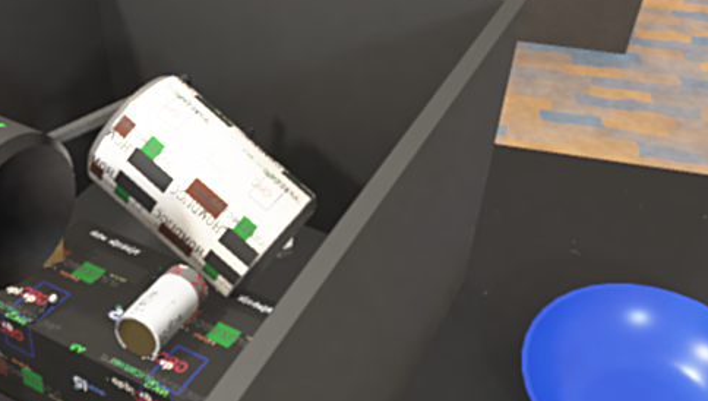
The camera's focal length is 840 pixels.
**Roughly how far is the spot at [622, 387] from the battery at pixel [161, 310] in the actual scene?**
Approximately 29.5cm

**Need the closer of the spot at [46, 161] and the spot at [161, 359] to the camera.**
The spot at [46, 161]

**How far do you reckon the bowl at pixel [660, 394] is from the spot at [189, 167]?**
Approximately 32.4cm

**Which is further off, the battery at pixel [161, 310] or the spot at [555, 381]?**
The spot at [555, 381]

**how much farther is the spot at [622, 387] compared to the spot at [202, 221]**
Approximately 10.8cm

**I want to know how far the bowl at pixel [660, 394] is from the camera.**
Approximately 53.1cm

